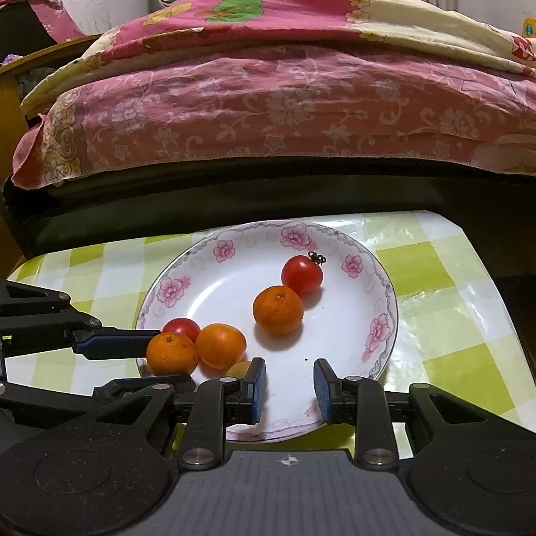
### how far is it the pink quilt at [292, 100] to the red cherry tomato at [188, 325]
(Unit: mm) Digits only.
209

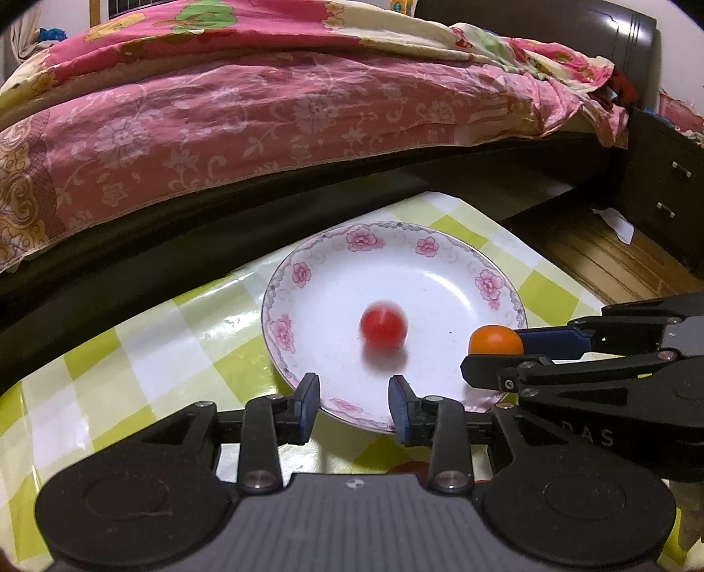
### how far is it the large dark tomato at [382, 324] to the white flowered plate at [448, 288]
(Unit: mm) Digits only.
88

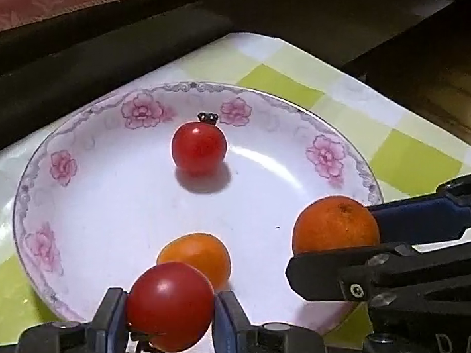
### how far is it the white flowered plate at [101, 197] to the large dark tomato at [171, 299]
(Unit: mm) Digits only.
129

